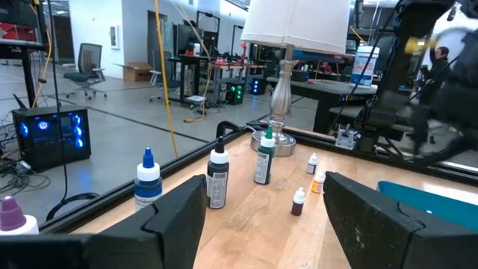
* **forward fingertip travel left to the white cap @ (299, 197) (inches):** 9.8
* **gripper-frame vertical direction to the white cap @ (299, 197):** down
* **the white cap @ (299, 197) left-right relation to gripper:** right
